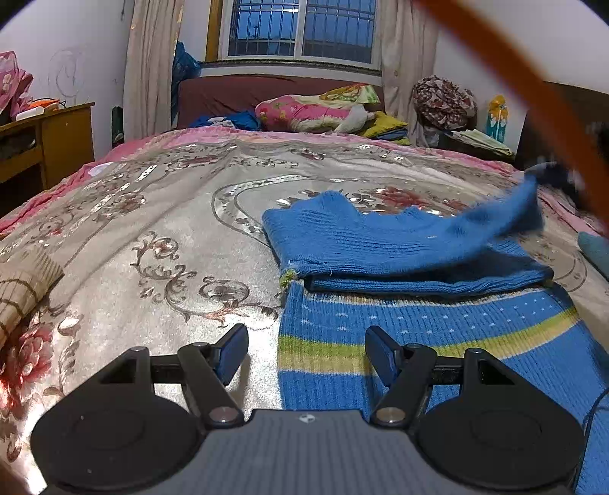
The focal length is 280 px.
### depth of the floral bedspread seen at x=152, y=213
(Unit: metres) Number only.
0.339

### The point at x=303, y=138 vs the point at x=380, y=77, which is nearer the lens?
point at x=303, y=138

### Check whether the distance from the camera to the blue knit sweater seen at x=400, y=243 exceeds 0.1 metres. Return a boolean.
True

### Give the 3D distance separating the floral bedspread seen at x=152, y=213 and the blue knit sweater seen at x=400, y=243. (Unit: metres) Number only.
0.311

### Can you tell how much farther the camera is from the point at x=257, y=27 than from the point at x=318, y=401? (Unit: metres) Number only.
1.593

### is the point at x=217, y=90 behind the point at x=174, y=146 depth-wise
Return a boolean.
True

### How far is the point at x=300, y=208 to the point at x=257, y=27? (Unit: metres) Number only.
2.426

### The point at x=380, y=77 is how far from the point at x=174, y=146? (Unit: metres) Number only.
1.806

